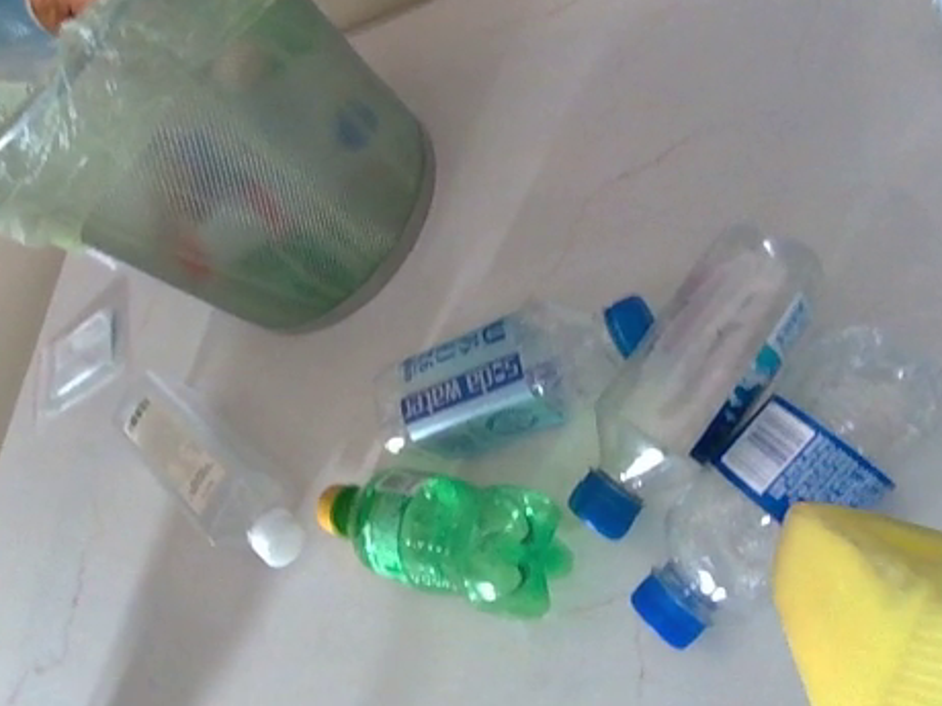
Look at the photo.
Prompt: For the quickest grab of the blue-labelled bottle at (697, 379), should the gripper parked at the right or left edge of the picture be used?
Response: right

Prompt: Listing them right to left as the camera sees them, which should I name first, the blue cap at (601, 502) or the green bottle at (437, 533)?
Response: the blue cap

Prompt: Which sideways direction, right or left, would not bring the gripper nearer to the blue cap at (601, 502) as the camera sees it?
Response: left

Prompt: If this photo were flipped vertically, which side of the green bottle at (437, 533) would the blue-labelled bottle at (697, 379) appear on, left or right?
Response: right

